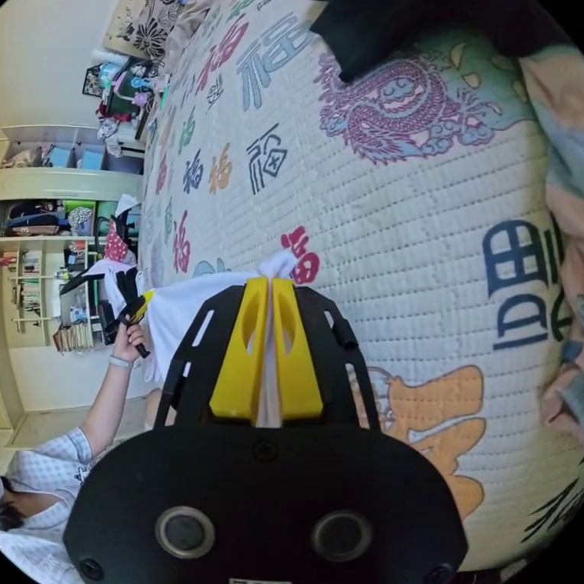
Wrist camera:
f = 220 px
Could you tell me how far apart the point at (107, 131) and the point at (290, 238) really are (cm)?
236.7 cm

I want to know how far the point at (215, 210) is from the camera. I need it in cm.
27.7 cm

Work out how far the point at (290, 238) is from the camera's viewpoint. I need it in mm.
187 mm

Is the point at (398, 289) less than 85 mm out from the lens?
No

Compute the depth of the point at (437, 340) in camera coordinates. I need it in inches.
4.5 in

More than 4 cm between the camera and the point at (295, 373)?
Yes

